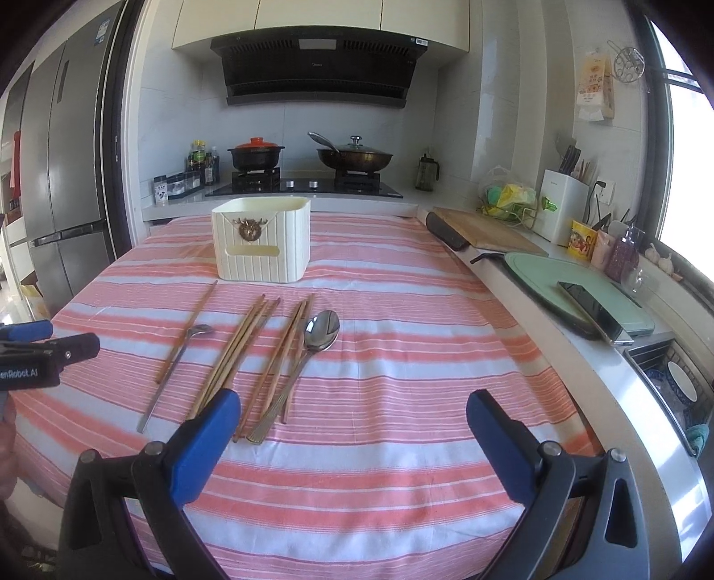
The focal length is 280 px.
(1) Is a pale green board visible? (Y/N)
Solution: Y
